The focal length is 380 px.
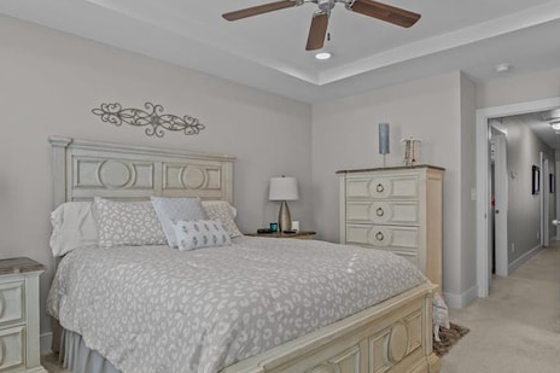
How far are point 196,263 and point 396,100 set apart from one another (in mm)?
3327

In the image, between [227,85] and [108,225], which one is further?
[227,85]

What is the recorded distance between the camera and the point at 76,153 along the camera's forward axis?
300 centimetres

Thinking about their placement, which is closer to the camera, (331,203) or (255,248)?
(255,248)

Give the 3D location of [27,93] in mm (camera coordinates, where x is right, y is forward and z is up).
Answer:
(-1865, 2837, 683)

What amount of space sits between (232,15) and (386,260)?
5.76 feet

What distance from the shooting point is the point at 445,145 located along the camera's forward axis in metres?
4.02

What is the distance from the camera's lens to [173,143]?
12.1 feet

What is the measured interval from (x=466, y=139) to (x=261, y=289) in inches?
134

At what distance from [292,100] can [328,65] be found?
0.92 metres

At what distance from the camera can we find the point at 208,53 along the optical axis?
3.49 m

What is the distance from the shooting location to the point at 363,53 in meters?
3.85

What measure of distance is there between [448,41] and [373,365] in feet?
9.23

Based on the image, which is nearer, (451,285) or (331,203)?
(451,285)

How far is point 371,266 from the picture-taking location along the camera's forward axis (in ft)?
6.83

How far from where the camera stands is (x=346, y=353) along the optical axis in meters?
1.75

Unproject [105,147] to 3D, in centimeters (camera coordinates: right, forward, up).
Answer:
(-143, 314, 31)

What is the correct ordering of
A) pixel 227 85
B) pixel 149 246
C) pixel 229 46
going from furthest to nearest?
1. pixel 227 85
2. pixel 229 46
3. pixel 149 246

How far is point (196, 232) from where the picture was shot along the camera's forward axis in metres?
2.72

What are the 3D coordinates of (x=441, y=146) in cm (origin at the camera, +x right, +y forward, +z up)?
(174, 406, 43)

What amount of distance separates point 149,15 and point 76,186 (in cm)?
144

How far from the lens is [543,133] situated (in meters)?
7.52

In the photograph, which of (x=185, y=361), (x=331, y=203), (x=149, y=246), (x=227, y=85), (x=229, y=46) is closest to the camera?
(x=185, y=361)
